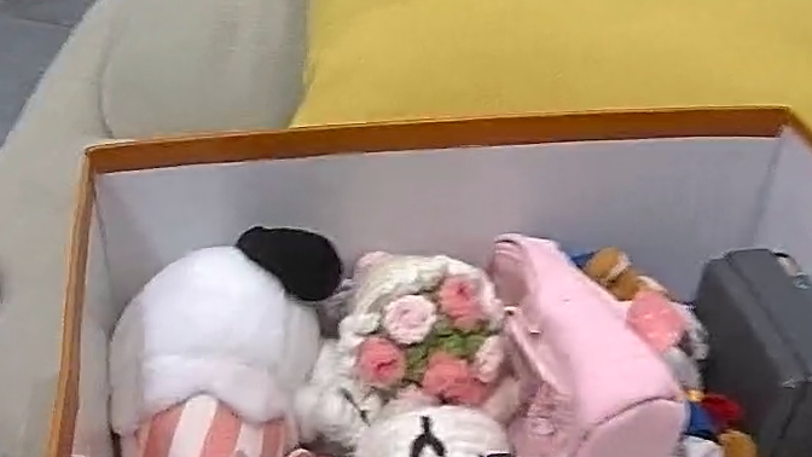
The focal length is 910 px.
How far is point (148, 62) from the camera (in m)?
0.62
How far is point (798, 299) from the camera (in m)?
0.30
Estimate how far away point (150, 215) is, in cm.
33.6
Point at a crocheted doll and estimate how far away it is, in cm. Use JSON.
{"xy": [419, 328], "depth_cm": 29.8}
